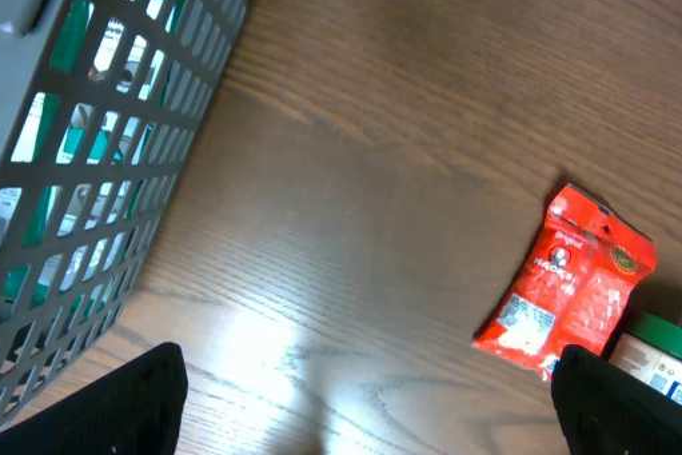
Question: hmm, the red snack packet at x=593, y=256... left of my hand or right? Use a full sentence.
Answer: With respect to the fingers, the red snack packet at x=593, y=256 is located on the right.

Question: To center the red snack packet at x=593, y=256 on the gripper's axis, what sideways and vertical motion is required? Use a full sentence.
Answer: It's 196 mm to the right and 124 mm down in the gripper's frame.

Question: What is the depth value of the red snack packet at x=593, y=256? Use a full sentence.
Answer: The red snack packet at x=593, y=256 sits 373 mm from the camera.

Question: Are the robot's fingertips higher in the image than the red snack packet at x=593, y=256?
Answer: No.

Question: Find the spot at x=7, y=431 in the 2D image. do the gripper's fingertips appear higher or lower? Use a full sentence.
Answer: In the 2D image, the gripper's fingertips appear higher than the spot at x=7, y=431.

